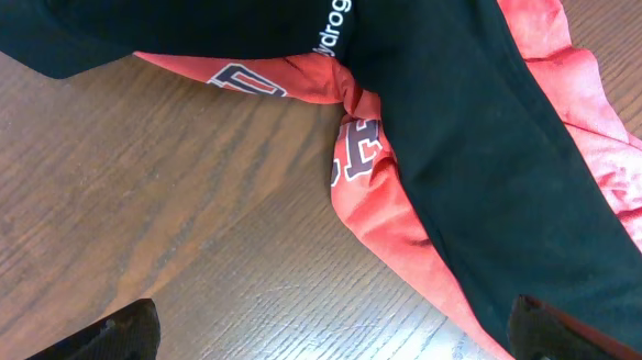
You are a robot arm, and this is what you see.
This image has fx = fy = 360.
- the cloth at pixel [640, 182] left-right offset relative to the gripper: right: 21.7cm
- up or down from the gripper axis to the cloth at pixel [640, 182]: down
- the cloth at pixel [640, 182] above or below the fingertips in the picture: above
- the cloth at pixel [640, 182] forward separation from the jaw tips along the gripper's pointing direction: 16.0cm
